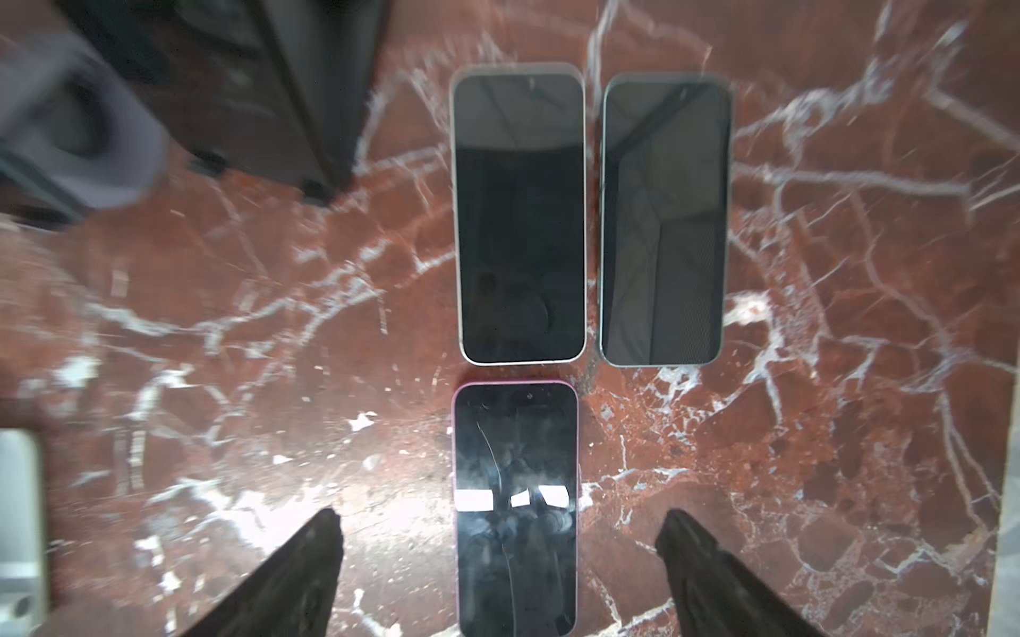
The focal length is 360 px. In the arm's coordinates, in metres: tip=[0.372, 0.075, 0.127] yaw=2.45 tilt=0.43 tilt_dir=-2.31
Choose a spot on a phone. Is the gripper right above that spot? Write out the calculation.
Phone: at (515, 421)
Going straight down, the gripper lands at: (489, 410)
Gap right in the picture ≈ 0.014 m
Gap up in the picture ≈ -0.006 m
Picture right, in the arm's axes = (cos(yaw), sin(yaw)) = (cos(2.45), sin(2.45)) = (-0.770, 0.638)
Picture up, in the arm's axes = (-sin(yaw), cos(yaw)) = (-0.638, -0.770)
Move = gap right * picture right + gap up * picture up = 0.014 * (-0.770, 0.638) + (-0.006) * (-0.638, -0.770) = (-0.007, 0.014) m
Goal = tip + move = (0.372, 0.075) + (-0.007, 0.014) = (0.365, 0.089) m
Length of the move = sqrt((-0.007)^2 + 0.014^2) = 0.016 m
Lined up (within 0.02 m)? 0.016 < 0.02, so yes
